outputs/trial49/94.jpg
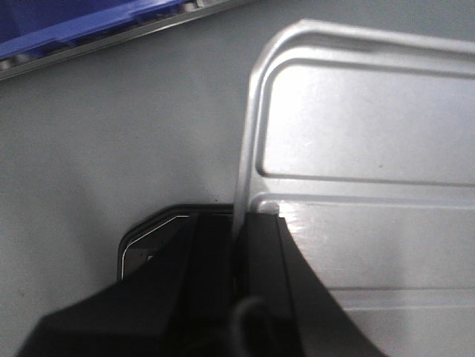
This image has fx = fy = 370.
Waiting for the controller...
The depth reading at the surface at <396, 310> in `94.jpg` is 16.6 centimeters.
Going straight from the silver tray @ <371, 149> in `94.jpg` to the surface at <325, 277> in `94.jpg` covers 5.7 centimeters.
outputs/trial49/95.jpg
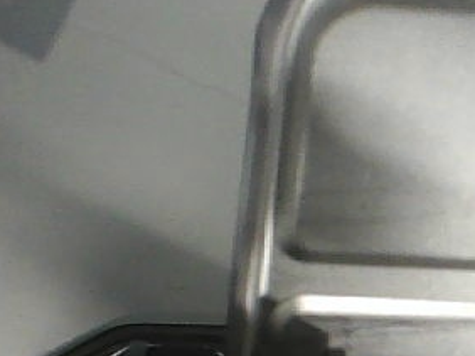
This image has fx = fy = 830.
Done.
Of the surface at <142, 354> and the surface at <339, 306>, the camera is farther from the surface at <339, 306>.
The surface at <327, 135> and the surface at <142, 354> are 4.9 centimeters apart.
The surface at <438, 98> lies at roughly 14.0 centimeters from the camera.
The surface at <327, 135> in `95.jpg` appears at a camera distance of 13.8 centimeters.
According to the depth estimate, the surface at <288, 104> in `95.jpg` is 13.5 centimeters from the camera.
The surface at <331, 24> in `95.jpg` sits 13.7 centimeters from the camera.
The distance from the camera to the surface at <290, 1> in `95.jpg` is 12.7 centimeters.
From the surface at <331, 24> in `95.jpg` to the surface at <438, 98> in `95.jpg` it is 2.2 centimeters.
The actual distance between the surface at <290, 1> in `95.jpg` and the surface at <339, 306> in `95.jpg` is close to 5.0 centimeters.
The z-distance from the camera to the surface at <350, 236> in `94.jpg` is 15.4 centimeters.
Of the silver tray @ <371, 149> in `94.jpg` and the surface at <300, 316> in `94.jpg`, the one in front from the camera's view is the surface at <300, 316> in `94.jpg`.
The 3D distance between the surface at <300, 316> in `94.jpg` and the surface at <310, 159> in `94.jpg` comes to 7.9 centimeters.
